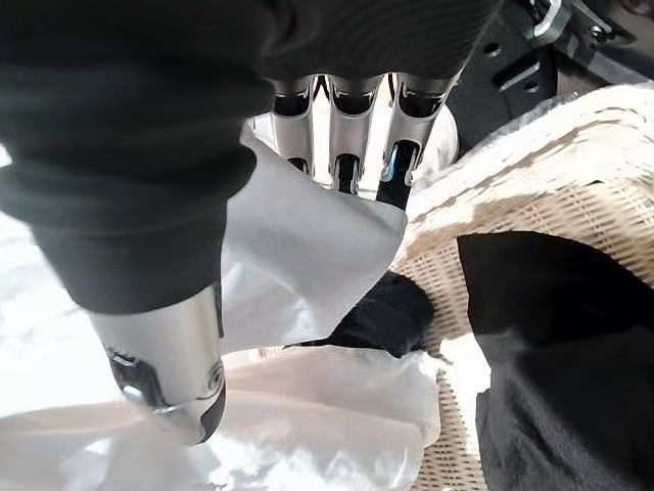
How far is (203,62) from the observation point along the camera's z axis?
0.047m

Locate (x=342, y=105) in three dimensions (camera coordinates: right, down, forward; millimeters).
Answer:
(12, -60, 125)

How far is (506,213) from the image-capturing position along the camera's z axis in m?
0.280

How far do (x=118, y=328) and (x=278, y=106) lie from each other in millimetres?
93

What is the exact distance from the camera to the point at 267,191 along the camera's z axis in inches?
4.15

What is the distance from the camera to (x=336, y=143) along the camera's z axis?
0.141 m

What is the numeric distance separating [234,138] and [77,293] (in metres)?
0.044

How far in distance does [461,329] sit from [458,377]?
0.044 m

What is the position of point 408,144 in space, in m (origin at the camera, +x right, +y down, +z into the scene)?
(0.039, -0.046, 0.129)

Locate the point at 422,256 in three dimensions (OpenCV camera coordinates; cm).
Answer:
(11.2, -0.5, 32.5)

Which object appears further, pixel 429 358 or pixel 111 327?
pixel 429 358

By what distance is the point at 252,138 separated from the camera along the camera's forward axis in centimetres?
10.1

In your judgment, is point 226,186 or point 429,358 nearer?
point 226,186

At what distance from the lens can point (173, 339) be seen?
0.075 meters

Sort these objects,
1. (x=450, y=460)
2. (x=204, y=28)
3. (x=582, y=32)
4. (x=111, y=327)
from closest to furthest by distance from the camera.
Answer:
(x=204, y=28)
(x=111, y=327)
(x=582, y=32)
(x=450, y=460)

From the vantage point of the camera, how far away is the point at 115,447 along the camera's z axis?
0.534ft

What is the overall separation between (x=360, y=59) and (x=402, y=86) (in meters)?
0.044

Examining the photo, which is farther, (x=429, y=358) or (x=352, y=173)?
(x=429, y=358)

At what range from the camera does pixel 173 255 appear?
64 millimetres

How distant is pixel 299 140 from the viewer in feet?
0.427

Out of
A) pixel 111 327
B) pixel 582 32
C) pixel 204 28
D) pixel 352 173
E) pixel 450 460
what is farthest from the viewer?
pixel 450 460

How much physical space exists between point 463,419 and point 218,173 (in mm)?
321

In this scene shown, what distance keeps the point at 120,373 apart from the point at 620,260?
0.316 meters
